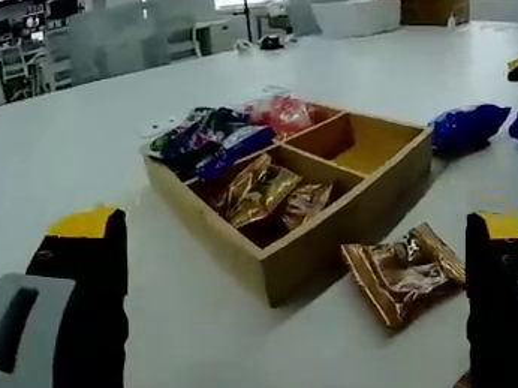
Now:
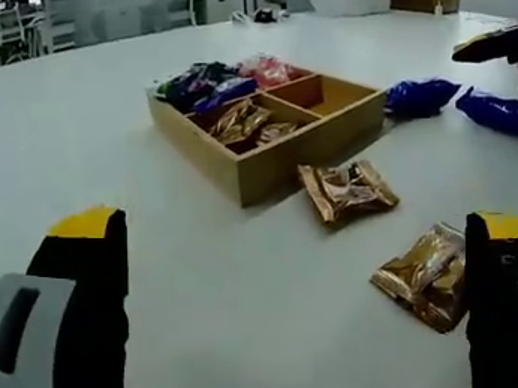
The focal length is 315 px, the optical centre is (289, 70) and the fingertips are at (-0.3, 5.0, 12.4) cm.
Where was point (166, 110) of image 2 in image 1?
[164, 173]
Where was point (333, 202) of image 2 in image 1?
[394, 295]
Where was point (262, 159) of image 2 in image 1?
[293, 248]
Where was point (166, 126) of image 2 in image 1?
[165, 192]
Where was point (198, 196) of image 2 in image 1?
[210, 290]
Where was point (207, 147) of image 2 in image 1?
[219, 234]
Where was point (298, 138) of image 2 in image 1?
[339, 212]
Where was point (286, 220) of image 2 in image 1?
[332, 321]
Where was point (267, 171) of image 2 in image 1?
[300, 259]
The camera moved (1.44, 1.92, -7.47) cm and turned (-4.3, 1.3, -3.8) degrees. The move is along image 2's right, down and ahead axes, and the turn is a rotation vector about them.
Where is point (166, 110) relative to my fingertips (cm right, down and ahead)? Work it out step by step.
Same point in image 1: (164, 173)
Lens distortion: too large to triangulate
Depth ≈ 32.3 cm
Right of the camera ≈ -13.3 cm
Down from the camera ≈ 4.3 cm
From the fingertips = (right, down, depth) − fingertips = (-13.3, 4.3, 32.3) − (-0.3, 5.0, 12.4) = (-13.0, -0.7, 19.9) cm
Is that point where the fingertips would close? no
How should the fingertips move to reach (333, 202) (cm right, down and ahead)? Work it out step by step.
Same point in image 1: (394, 295)
Lens distortion: too large to triangulate
Depth ≈ 22.0 cm
Right of the camera ≈ 3.3 cm
Down from the camera ≈ 9.9 cm
From the fingertips = (right, down, depth) − fingertips = (3.3, 9.9, 22.0) − (-0.3, 5.0, 12.4) = (3.6, 4.9, 9.6) cm
Is that point where the fingertips would close? no
